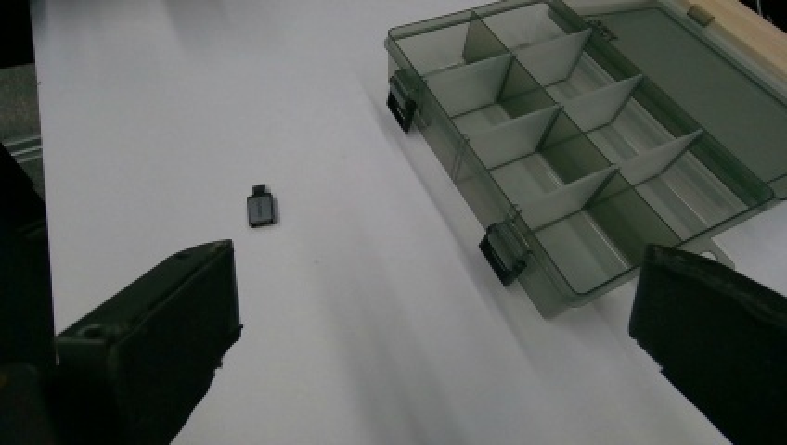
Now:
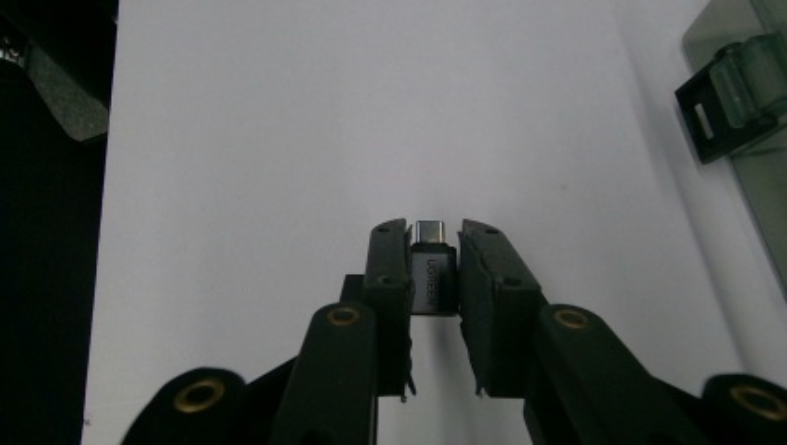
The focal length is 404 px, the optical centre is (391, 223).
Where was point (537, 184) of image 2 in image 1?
[330, 158]
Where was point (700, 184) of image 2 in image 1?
[409, 143]
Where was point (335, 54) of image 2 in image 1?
[203, 116]
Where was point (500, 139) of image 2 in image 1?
[307, 141]
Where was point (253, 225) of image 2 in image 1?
[165, 213]
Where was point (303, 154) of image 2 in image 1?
[192, 170]
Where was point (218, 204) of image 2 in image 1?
[138, 207]
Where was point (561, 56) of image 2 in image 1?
[333, 98]
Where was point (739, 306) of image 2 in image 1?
[435, 190]
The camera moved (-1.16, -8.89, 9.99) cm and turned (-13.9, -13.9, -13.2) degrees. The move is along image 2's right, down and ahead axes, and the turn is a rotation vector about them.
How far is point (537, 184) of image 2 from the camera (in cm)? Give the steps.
Same point in image 1: (330, 158)
Lens distortion: small
Without the rotation = (330, 158) rotated by (13.9, 13.9, 13.2) degrees = (457, 50)
Disparity in y = 50 - 184 = -134 px
Pixels from centre = 50 - 223 = -173 px
Depth = (focal length * move down - pixels from centre * move ahead) / disparity = (404 * (-8.89) - (-173) * 9.99) / (-134) = (-3591.56 - (-1728.27)) / (-134) = -1863.29 / (-134) = 13.9 cm
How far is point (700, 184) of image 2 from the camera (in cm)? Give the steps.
Same point in image 1: (409, 143)
Lens distortion: small
Without the rotation = (409, 143) rotated by (13.9, 13.9, 13.2) degrees = (549, 47)
Disparity in x = 549 - 700 = -151 px
Pixels from centre = 549 - 391 = 158 px
Depth = (focal length * move right - pixels from centre * move ahead) / disparity = (404 * (-1.16) - 158 * 9.99) / (-151) = (-468.64 - 1578.42) / (-151) = -2047.06 / (-151) = 13.6 cm
